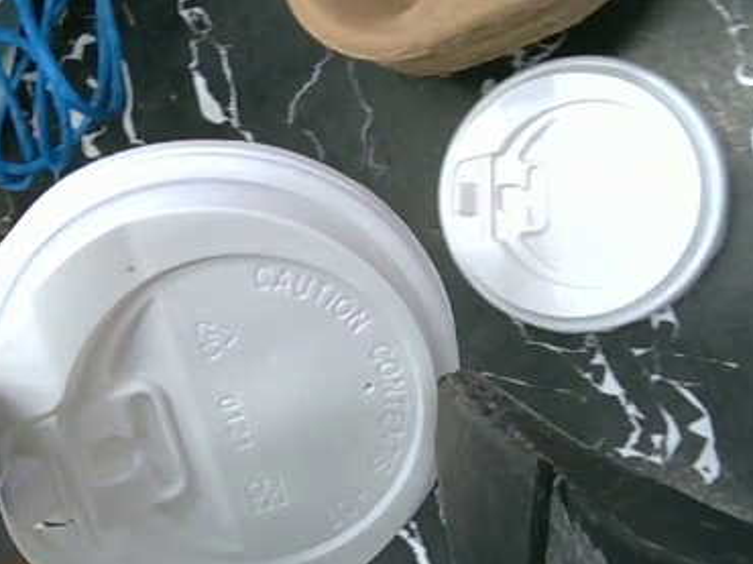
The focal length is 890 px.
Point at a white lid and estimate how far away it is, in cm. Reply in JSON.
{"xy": [581, 167], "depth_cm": 27.6}
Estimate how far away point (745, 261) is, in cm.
28.7
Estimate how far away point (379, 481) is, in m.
0.151
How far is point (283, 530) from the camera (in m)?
0.154
